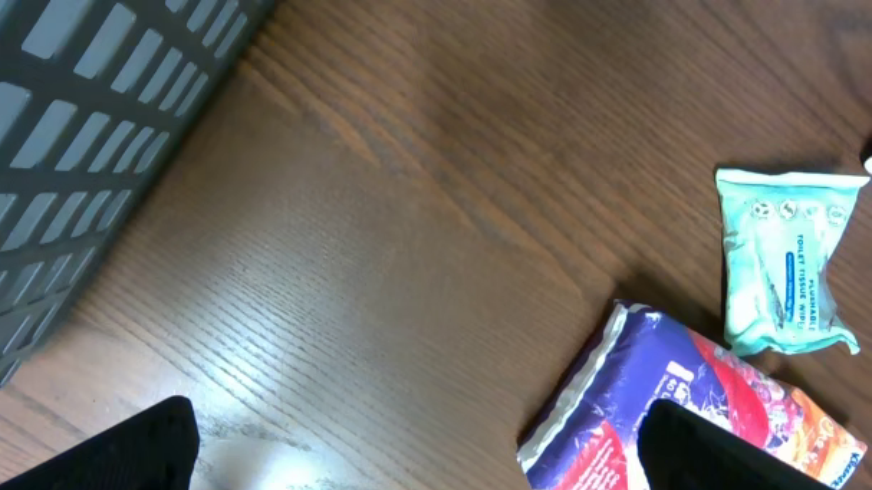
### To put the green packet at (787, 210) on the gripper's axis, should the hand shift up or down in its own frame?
Move the gripper down.

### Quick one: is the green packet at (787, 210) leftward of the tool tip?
No

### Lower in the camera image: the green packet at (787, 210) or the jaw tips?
The jaw tips are lower in the camera image.

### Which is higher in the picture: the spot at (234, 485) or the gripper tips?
The gripper tips are higher in the picture.

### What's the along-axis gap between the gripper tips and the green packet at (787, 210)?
The green packet at (787, 210) is 206 millimeters ahead.

